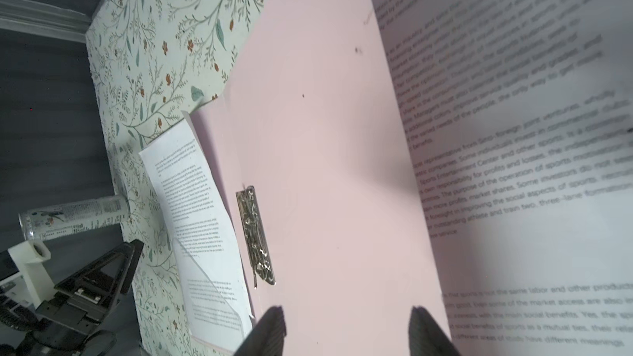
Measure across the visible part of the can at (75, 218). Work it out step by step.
True span ≈ 5.5 cm
Opposite edges: (72, 202), (78, 232)
Span in pixels = √((78 - 72)² + (232 - 202)²) = 31 px
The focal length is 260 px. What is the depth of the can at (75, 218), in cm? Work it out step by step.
Depth = focal length · true span / span in pixels = 260 · 5.5 / 31 = 46.1 cm
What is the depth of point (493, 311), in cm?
15.7
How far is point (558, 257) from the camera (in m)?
0.134
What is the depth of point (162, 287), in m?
0.509
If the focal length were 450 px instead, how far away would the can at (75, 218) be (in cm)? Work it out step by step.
Depth = focal length · true span / span in pixels = 450 · 5.5 / 31 = 79.8 cm
